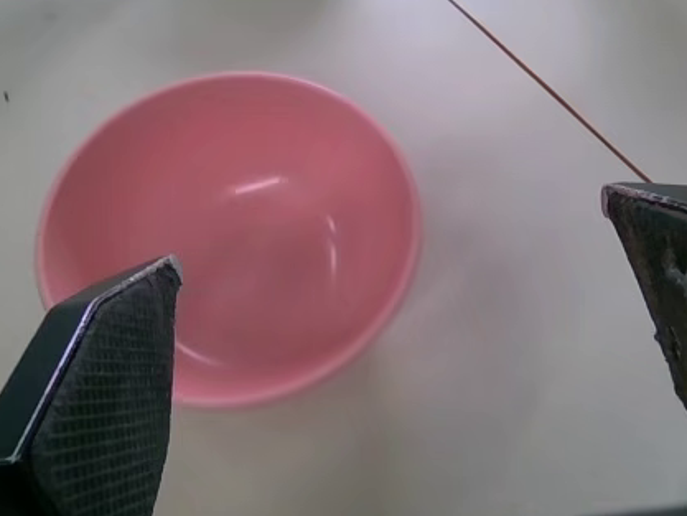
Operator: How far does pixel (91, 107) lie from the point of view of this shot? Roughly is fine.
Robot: 30 cm
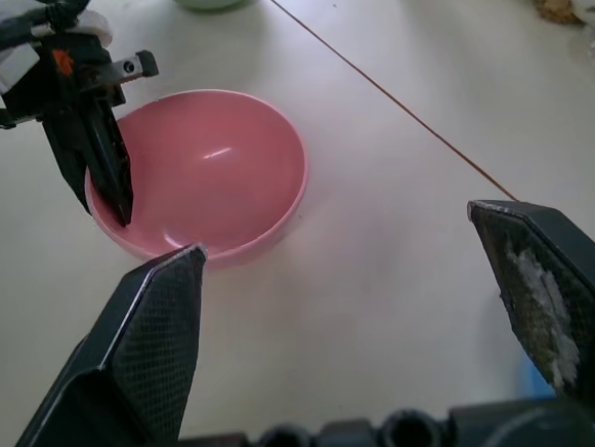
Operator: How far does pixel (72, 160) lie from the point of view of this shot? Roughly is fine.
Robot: 23 cm
